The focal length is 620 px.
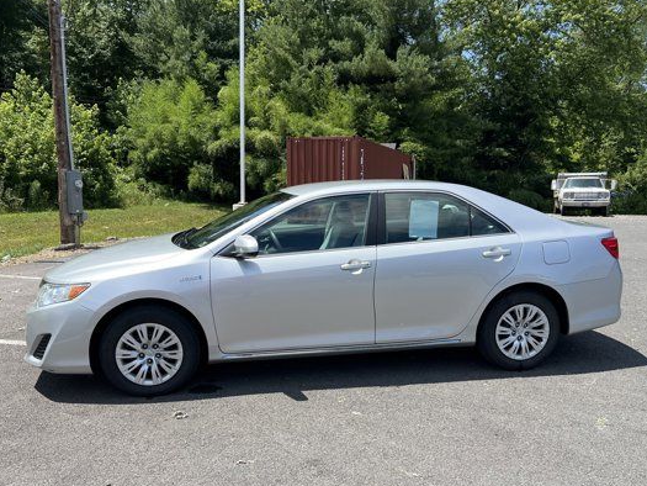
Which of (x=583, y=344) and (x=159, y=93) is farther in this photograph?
(x=159, y=93)

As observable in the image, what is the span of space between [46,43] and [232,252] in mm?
41865

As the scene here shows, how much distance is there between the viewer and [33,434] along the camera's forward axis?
394cm

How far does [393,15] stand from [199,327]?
26738 mm

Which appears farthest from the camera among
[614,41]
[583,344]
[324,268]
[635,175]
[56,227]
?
[635,175]

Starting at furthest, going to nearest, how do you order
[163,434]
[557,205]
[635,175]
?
[635,175], [557,205], [163,434]

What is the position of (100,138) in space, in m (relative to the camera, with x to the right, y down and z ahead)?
(-8.96, -4.18, 25.19)

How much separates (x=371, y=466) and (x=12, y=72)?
46.8m

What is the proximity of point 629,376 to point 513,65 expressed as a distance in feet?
108

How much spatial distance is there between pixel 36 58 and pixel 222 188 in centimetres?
2233

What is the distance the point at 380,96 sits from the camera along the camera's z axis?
2781cm

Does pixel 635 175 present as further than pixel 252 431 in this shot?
Yes

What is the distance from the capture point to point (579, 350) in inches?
225

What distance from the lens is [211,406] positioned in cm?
440

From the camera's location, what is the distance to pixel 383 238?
4937 millimetres

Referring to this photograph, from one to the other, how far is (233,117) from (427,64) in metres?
8.95

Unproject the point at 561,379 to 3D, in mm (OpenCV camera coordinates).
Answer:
(1923, 1101, 4968)

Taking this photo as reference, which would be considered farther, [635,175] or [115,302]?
[635,175]

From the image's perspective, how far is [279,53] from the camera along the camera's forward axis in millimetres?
28941

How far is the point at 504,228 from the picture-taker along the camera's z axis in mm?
5154

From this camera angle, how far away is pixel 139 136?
98.4 feet

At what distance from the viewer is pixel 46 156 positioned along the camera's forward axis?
2285 cm

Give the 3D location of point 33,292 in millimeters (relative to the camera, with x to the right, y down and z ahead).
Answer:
(-3855, 666, 8283)
